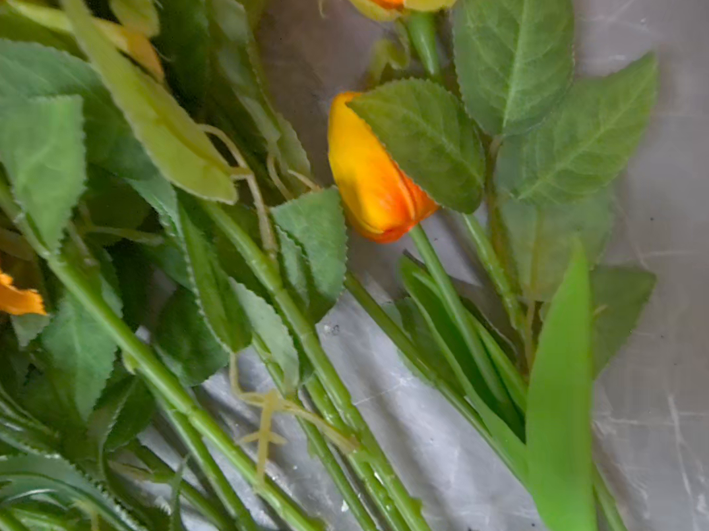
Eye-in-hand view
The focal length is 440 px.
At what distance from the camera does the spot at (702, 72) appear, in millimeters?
152 mm.

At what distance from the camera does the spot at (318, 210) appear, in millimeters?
128 mm.

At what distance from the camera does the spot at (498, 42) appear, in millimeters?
146 mm.

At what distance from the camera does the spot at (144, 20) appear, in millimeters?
117 mm.

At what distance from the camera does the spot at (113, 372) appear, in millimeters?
161 mm.

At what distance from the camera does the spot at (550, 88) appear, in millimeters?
148 mm.

